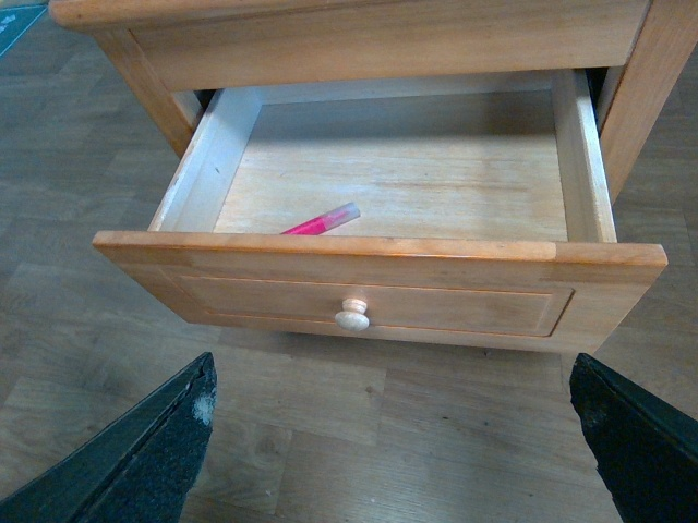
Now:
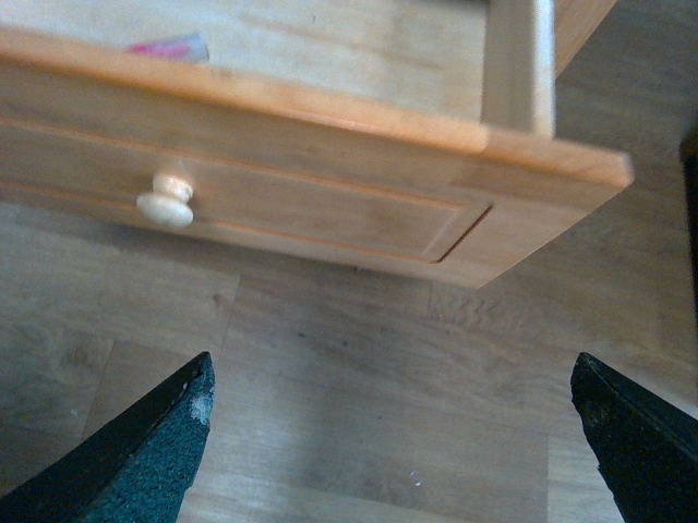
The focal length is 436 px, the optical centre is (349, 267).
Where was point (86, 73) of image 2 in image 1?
[318, 252]
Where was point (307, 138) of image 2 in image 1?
[440, 267]
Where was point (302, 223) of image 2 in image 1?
[440, 319]
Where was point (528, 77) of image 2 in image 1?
[590, 193]
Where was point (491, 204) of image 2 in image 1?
[573, 289]
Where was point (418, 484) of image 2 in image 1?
out of view
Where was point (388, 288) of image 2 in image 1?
[520, 368]
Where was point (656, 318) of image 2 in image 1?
out of view
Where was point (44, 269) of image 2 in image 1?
[238, 377]
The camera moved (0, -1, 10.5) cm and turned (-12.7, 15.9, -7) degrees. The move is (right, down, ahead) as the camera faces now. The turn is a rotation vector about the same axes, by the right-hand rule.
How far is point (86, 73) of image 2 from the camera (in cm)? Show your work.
In image 1: (318, 252)
Lens distortion: small
Without the rotation = (318, 252) rotated by (12.7, -15.9, 7) degrees = (196, 136)
Shift in x = 196 - 86 = 110 px
Pixels from centre = 196 - 349 = -153 px
Depth = (focal length * move right - pixels from centre * move ahead) / shift = (436 * 0 - (-153) * 10.5) / 110 = (0 - (-1606.5)) / 110 = 1606.5 / 110 = 14.6 cm
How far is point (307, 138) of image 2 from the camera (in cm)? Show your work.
In image 1: (440, 267)
Lens distortion: small
Without the rotation = (440, 267) rotated by (12.7, -15.9, 7) degrees = (323, 173)
Shift in y = 173 - 138 = 35 px
Pixels from centre = 173 - 267 = -94 px
Depth = (focal length * move down - pixels from centre * move ahead) / shift = (436 * (-1) - (-94) * 10.5) / 35 = (-436 - (-987)) / 35 = 551 / 35 = 15.7 cm
